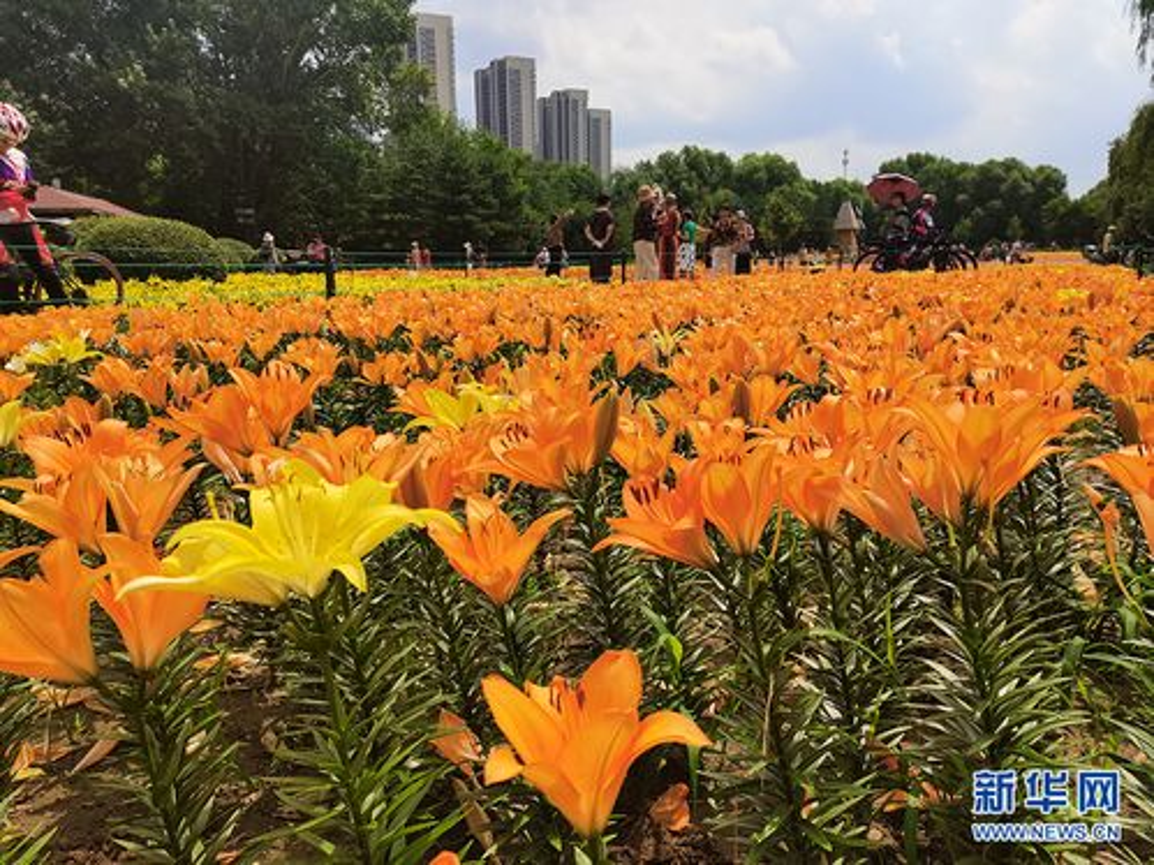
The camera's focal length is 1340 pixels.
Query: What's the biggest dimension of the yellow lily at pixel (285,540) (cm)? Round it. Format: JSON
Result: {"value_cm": 19}
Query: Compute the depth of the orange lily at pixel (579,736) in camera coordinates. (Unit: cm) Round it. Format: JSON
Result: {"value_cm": 72}
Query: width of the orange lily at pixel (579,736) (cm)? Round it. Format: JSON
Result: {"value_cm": 11}
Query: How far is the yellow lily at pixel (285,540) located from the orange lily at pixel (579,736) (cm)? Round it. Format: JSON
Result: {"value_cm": 20}
